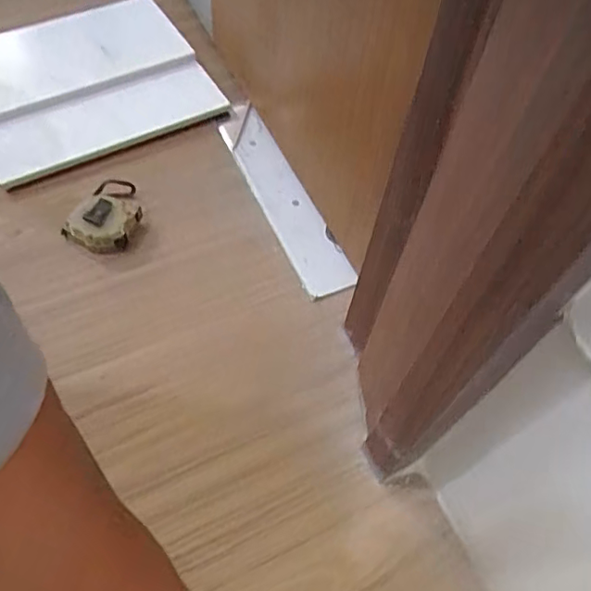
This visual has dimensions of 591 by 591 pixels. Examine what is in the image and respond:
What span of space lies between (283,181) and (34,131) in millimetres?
305

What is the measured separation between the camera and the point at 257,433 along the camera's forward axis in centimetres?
54.2

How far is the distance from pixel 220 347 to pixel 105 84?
0.414 meters

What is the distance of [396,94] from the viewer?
47.9 centimetres

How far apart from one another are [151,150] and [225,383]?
31.0 cm

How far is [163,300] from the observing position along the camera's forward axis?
0.605 metres

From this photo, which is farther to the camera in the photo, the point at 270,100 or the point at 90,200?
the point at 270,100

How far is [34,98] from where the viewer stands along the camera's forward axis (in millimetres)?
728

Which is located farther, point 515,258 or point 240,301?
point 240,301

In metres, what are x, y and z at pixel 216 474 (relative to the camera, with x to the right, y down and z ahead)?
(-0.072, 0.162, 0.519)

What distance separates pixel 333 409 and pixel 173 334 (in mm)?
181

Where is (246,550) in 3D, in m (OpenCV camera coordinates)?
(-0.041, 0.216, 0.487)

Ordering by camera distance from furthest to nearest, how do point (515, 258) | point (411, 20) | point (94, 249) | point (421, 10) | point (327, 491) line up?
point (94, 249) > point (327, 491) > point (411, 20) > point (421, 10) > point (515, 258)

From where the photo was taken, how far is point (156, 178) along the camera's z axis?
668 millimetres

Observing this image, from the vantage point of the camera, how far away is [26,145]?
0.671 meters

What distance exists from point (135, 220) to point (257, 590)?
0.389 metres

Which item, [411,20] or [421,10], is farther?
[411,20]

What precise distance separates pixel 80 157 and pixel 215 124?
0.172 m

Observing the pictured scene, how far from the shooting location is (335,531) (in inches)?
19.68

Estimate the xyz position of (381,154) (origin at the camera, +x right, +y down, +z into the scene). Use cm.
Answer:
(9.2, -15.2, 61.5)

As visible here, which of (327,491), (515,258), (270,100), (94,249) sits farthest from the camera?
(270,100)

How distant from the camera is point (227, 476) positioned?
0.518 m

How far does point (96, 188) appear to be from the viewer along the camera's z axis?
2.125 ft
